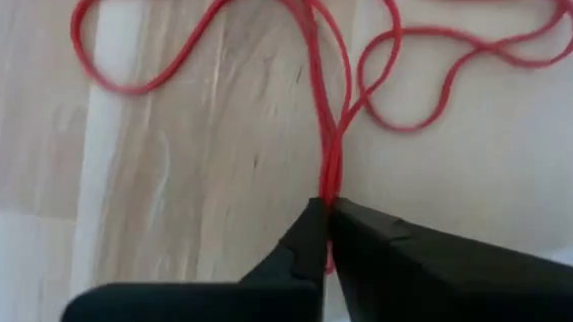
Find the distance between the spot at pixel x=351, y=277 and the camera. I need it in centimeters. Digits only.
7.9
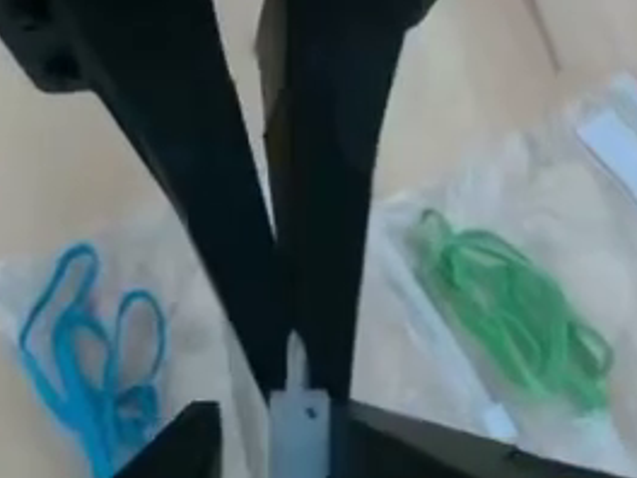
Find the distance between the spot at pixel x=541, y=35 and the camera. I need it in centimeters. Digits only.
39.6
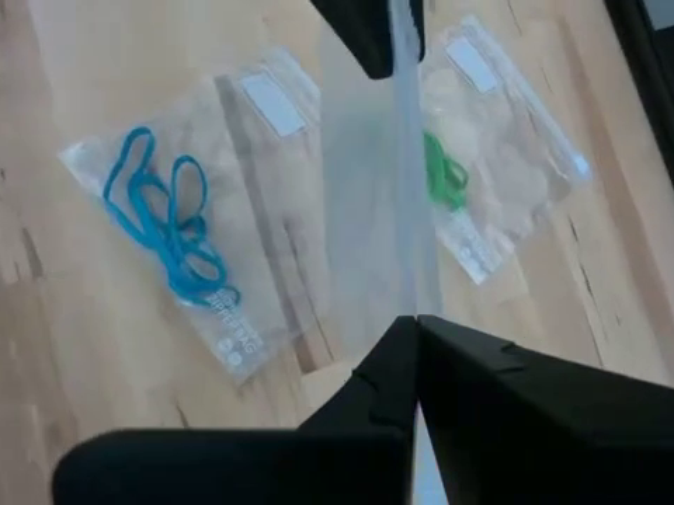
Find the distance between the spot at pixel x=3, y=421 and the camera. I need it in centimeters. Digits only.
23.7
